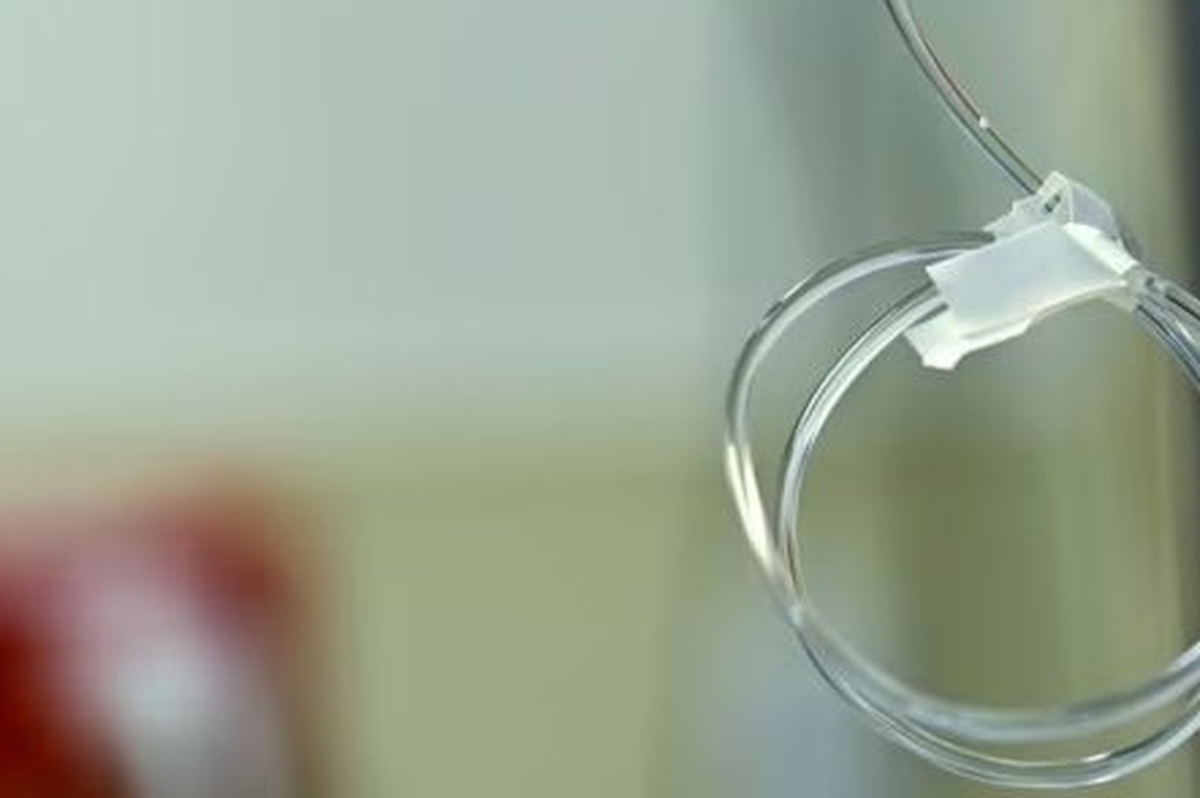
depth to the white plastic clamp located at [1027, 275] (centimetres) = 59.6
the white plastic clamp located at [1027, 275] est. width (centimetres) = 1.5
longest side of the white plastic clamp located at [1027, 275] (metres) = 0.033
